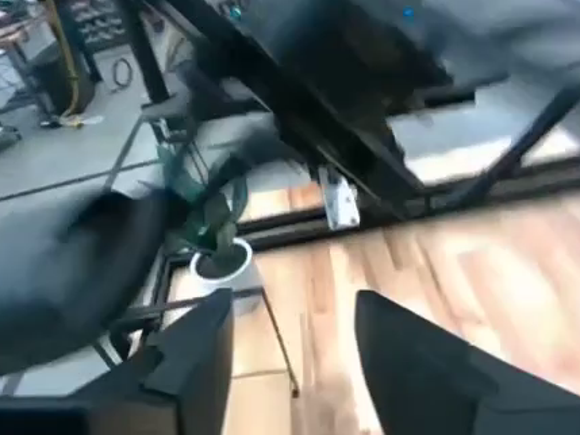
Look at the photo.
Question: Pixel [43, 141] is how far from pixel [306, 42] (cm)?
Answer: About 401.2 centimetres.

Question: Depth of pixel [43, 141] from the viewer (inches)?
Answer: Around 140.1 inches.

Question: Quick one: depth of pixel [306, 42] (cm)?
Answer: 18.3 centimetres or so.

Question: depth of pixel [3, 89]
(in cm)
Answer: I'd say 372.2 centimetres.

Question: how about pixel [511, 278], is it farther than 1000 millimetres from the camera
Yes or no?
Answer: No.

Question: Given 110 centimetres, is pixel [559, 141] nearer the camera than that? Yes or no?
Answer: Yes.

